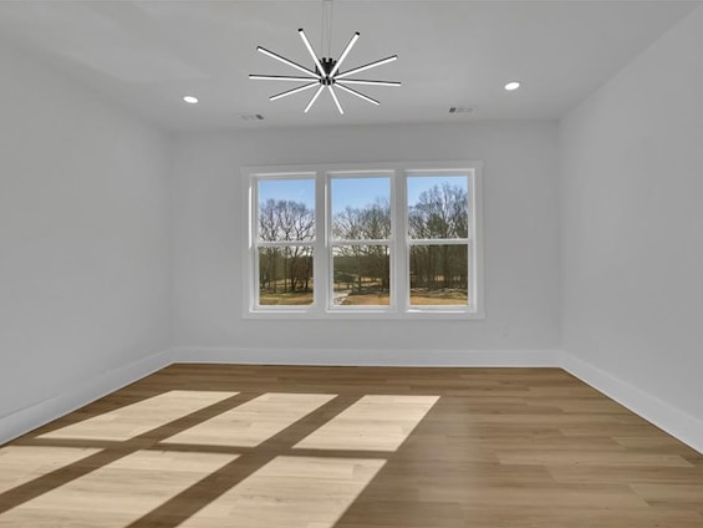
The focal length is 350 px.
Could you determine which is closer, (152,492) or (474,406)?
(152,492)

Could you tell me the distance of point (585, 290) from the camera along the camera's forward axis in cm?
333

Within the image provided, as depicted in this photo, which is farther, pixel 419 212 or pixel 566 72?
pixel 419 212

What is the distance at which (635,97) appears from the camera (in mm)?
2620

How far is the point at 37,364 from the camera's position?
269cm

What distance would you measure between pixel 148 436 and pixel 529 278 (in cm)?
375

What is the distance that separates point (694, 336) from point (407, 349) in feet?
8.05

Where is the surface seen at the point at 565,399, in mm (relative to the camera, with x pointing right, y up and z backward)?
(1835, -1153, -2909)

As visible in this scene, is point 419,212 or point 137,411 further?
point 419,212

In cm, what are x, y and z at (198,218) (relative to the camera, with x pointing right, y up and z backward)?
(-179, 54, -426)

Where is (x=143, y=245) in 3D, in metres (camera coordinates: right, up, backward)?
(-2.18, 0.19, -3.84)

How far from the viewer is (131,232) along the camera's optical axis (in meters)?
3.67

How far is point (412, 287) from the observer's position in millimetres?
4095

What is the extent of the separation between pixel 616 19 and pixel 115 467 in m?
4.08

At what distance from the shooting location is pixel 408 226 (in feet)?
13.5

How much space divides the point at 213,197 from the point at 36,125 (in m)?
1.70

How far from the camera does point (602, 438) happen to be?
2235 millimetres

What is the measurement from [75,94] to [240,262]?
6.77 ft

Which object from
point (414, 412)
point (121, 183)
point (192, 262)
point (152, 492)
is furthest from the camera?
point (192, 262)

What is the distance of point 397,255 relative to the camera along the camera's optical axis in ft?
13.3

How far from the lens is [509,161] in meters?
3.85

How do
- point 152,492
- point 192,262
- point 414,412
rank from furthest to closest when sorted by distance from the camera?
point 192,262, point 414,412, point 152,492

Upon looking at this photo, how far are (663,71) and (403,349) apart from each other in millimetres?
3228
